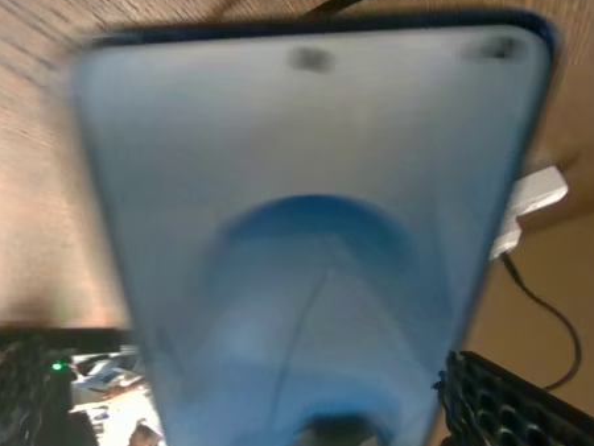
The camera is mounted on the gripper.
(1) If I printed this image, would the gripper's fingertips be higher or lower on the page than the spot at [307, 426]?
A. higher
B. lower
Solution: A.
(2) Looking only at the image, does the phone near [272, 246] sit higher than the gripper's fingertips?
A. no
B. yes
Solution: B.
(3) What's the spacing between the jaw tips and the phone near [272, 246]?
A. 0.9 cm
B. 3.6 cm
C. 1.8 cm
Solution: B.
